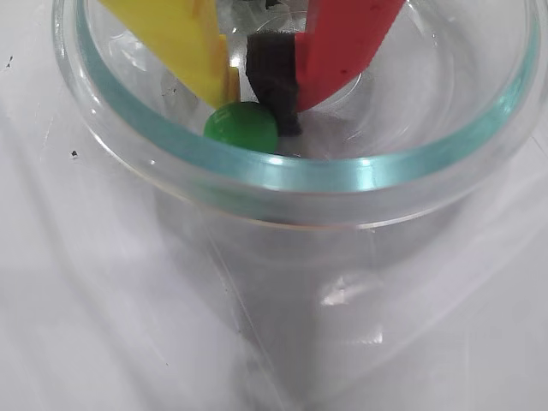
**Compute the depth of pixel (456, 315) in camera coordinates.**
That's 4.3 inches.

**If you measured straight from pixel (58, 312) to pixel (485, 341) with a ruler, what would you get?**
Somewhere around 8.8 inches.

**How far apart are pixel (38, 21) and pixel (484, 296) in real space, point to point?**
Around 12.0 inches.

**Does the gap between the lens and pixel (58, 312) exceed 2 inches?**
Yep.

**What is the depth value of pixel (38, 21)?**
Estimated at 4.9 inches.

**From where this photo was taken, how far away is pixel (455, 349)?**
Close to 4.2 inches.

